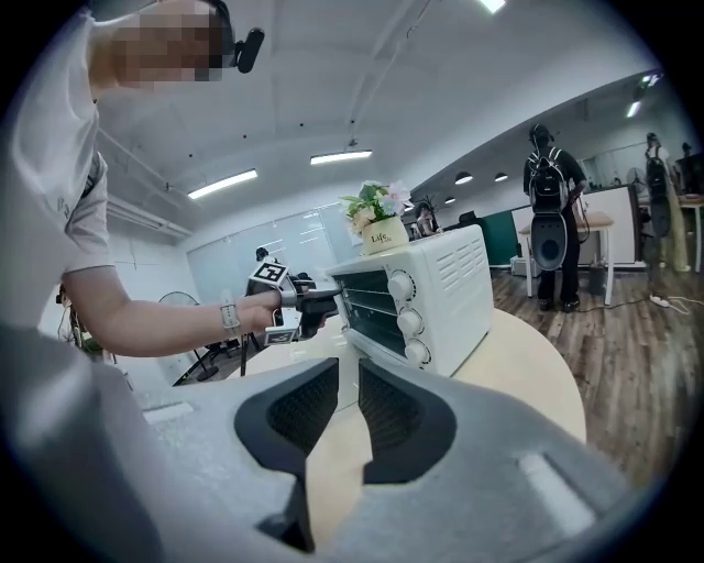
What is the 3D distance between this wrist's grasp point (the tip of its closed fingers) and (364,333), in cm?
44.2

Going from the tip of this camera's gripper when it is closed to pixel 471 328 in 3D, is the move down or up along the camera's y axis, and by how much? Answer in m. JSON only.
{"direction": "down", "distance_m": 0.048}

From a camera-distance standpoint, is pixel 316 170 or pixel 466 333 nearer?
pixel 466 333

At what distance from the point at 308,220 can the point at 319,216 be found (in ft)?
0.991

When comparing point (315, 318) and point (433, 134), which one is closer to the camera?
point (315, 318)

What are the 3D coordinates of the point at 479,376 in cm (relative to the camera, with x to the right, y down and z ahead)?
(25.6, 19.2, 24.2)

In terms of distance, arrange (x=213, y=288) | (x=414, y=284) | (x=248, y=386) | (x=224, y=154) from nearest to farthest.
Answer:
(x=248, y=386) → (x=414, y=284) → (x=224, y=154) → (x=213, y=288)

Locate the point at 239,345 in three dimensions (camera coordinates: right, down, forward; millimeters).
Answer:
(-2262, 1444, 3004)

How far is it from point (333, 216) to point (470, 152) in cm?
325.4

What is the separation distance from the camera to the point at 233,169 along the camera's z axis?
2762mm

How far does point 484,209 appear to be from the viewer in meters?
3.025

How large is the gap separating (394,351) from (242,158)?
4.139 metres

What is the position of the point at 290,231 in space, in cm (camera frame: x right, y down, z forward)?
(-132.8, -110.1, 377.7)

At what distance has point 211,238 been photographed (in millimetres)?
3196

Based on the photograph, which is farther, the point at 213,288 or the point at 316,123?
the point at 213,288

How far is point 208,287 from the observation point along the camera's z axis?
317.8cm

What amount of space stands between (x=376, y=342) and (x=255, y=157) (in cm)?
408.0

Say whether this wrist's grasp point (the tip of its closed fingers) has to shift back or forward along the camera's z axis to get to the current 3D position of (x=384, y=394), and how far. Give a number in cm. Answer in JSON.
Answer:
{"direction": "back", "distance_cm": 3.2}

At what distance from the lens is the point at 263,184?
3526 mm

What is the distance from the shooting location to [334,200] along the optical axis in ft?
13.445

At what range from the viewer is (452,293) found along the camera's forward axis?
0.247 meters

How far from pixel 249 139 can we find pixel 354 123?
7.143 feet

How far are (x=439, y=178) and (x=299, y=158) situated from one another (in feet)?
10.625

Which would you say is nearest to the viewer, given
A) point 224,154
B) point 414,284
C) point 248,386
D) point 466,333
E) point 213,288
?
point 248,386

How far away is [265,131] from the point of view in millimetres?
2332

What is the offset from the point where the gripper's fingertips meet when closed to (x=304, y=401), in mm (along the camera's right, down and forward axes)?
(-14, 10, -36)

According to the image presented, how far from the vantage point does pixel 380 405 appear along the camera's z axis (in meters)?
0.078
